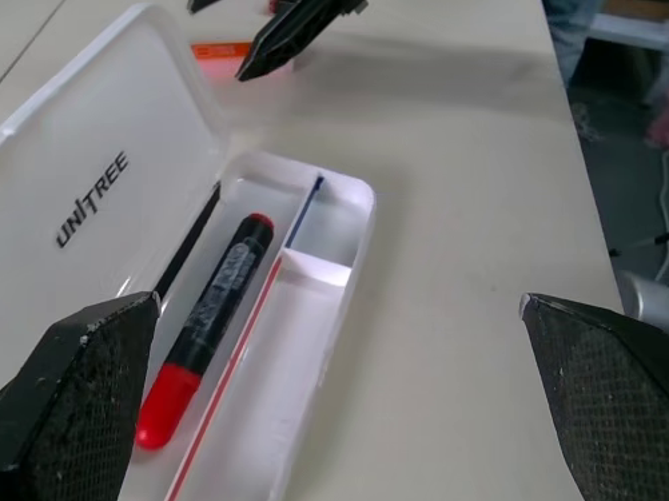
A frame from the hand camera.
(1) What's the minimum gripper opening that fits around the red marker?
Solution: 1.7 centimeters
